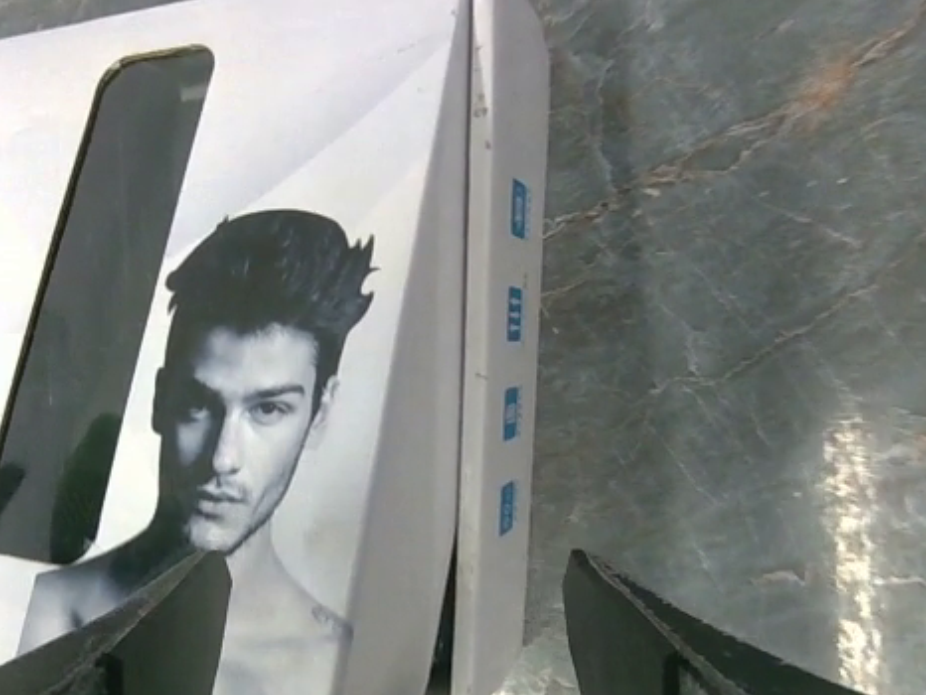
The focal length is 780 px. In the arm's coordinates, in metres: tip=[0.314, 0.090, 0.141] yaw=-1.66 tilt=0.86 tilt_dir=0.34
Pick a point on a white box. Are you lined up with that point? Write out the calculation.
White box: pixel (376, 108)
Going straight down, the gripper lands at: (562, 488)
Error right in the picture ≈ -0.027 m
Error up in the picture ≈ 0.104 m
Picture right, in the arm's axes = (cos(yaw), sin(yaw)) = (cos(-1.66), sin(-1.66)) = (-0.089, -0.996)
Picture up, in the arm's axes = (-sin(yaw), cos(yaw)) = (0.996, -0.089)
Move = error right × picture right + error up × picture up = -0.027 × (-0.089, -0.996) + 0.104 × (0.996, -0.089) = (0.106, 0.018) m
Goal = tip + move = (0.314, 0.090) + (0.106, 0.018) = (0.420, 0.108) m
Distance to move = √(0.106² + 0.018²) = 0.108 m
Lined up (within 0.02 m)? 0.108 ≥ 0.02, so no
